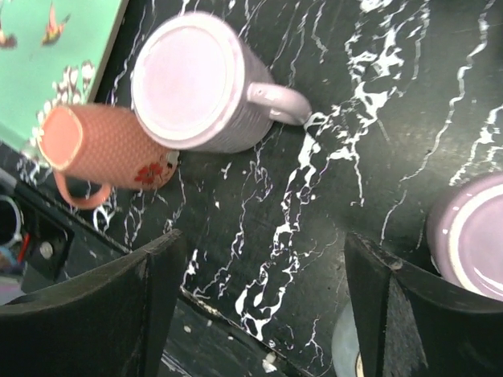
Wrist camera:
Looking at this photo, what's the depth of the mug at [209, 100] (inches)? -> 9.8 in.
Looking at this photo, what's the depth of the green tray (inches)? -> 17.0 in.
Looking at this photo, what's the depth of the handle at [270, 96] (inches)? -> 9.6 in.
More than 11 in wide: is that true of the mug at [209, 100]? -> no
